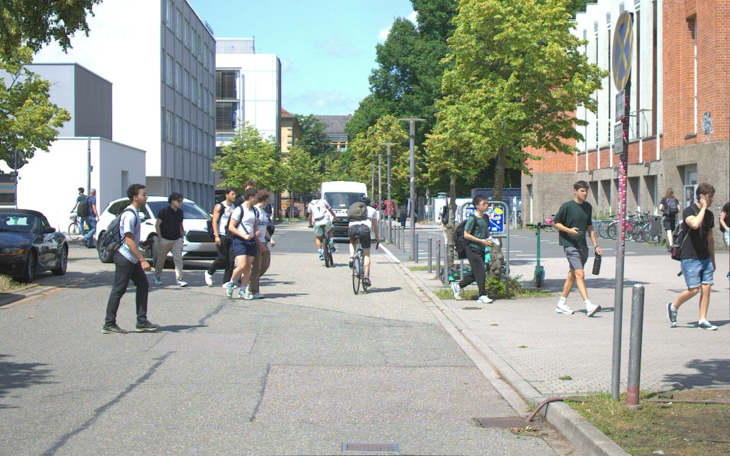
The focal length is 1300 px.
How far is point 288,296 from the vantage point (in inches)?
865

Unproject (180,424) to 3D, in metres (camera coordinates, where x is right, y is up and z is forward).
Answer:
(-1.30, -1.43, 9.33)

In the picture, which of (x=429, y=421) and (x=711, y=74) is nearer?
(x=429, y=421)

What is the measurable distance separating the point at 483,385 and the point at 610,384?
3.68 feet

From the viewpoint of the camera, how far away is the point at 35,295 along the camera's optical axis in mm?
20673

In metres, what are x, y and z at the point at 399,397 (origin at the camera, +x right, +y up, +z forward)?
(0.31, -1.46, 11.01)

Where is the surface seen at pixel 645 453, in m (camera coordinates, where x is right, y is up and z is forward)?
(1.69, -1.36, 7.77)

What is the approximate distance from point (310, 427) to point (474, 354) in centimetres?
507

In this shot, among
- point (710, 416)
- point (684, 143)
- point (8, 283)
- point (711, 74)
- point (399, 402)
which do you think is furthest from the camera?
point (684, 143)

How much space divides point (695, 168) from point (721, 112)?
3650 mm

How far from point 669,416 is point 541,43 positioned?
41.5 feet

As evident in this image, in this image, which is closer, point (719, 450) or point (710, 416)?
point (719, 450)

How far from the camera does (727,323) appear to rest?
55.2 feet

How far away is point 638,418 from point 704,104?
32.9m

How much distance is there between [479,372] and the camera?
1275 cm

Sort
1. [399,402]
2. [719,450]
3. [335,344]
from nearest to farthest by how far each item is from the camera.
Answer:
[719,450] → [399,402] → [335,344]

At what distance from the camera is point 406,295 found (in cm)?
2260

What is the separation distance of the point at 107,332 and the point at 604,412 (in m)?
7.84

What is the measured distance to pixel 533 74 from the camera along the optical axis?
71.6 feet

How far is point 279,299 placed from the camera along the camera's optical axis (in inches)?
827

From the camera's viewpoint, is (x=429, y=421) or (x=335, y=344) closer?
(x=429, y=421)

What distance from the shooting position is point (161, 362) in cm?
1306

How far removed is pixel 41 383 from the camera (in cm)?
1136
